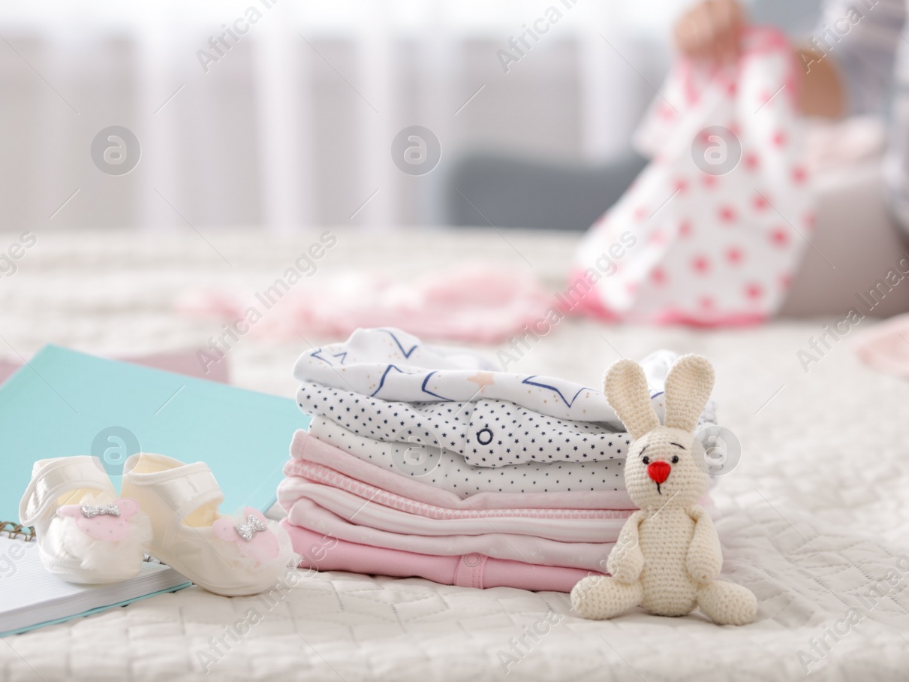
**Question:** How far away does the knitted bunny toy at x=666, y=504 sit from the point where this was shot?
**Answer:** 26.2 in

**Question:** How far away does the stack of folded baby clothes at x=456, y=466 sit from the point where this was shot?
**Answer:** 27.8 in

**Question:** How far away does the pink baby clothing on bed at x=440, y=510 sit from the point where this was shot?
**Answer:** 27.4 in

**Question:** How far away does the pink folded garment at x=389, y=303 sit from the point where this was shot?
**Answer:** 51.5 in

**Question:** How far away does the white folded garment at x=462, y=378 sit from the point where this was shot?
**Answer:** 28.0 in

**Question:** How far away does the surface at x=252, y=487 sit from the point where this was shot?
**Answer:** 29.7 in

